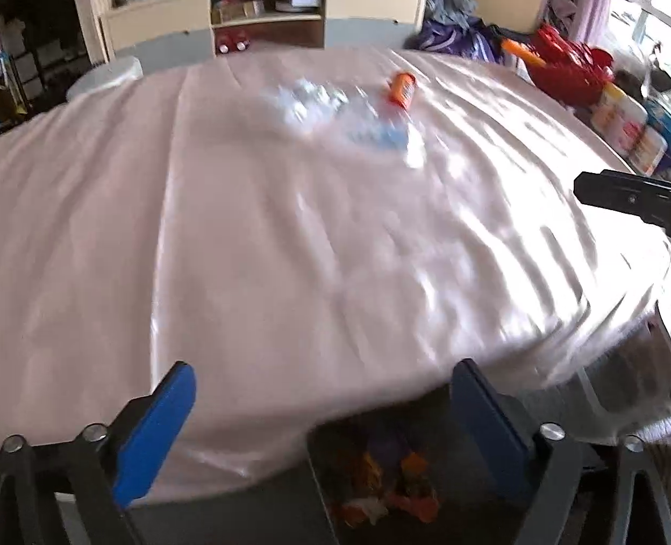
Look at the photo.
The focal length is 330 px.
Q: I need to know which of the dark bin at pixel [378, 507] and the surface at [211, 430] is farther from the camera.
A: The dark bin at pixel [378, 507] lies farther out.
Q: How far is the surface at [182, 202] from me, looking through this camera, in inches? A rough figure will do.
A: 9 in or so.
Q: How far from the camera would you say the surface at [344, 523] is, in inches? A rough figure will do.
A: The camera is 15 in from the surface at [344, 523].
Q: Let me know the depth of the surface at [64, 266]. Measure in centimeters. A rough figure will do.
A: Estimated at 19 cm.
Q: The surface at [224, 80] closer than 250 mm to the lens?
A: nope
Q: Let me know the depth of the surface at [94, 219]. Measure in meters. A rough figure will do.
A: About 0.22 m from the camera.
